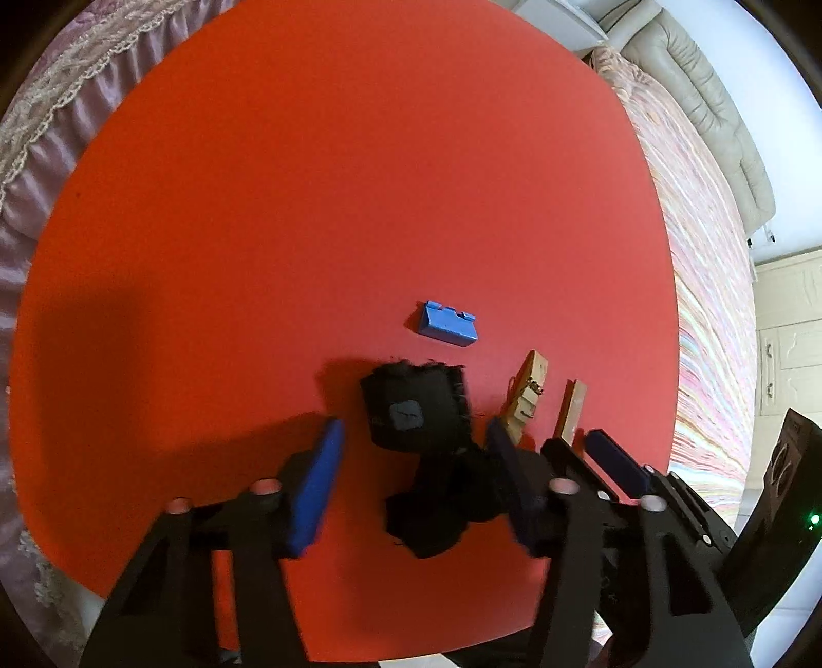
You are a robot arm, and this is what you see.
<question>Do you know how wide the small blue block at (441, 323) is? (in centimetres) Reply in plain English.</question>
<answer>It measures about 1.5 centimetres.</answer>
<question>Find the depth of the small blue block at (441, 323). (in centimetres) Reply in plain English.</question>
<answer>Estimated at 13.7 centimetres.</answer>
